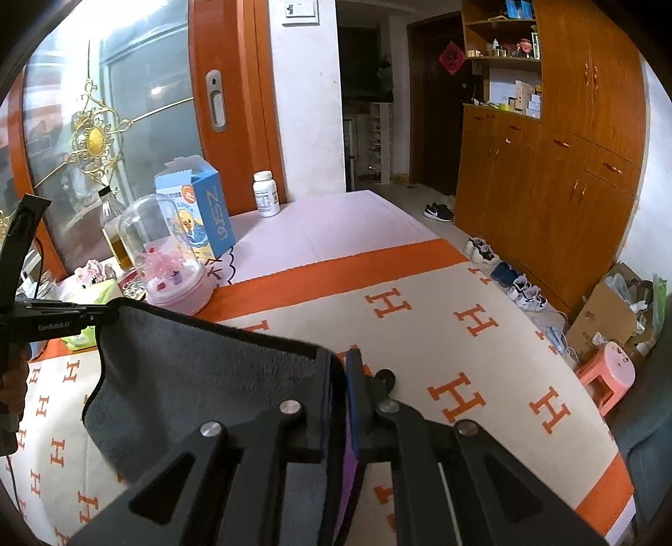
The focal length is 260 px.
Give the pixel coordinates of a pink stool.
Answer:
[609,374]

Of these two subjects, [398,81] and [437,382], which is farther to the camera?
[398,81]

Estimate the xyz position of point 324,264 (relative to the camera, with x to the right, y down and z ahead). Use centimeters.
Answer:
(-2.0, -3.8, 40.1)

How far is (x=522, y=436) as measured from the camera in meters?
0.169

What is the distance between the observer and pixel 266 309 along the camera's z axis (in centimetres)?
33.0

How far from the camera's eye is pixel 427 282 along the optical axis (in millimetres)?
351

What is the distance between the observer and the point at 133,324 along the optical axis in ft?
0.622

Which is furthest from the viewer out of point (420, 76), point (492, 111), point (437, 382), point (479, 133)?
point (420, 76)

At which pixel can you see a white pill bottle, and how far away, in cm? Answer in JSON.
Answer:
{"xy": [265, 195], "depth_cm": 52.9}

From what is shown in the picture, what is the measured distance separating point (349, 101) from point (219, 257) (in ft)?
9.986

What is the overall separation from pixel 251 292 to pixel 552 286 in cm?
171.2

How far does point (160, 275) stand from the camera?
0.299 meters

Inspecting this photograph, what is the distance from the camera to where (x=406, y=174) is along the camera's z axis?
2.972 m

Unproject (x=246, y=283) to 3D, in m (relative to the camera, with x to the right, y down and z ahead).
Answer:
(-0.137, -0.008, 0.375)

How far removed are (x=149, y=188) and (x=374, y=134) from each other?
290.1cm

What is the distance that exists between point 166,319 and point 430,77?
10.444 ft

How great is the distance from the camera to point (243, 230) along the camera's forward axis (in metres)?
0.519

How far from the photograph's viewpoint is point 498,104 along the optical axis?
3.915ft

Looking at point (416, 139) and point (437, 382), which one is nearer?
point (437, 382)
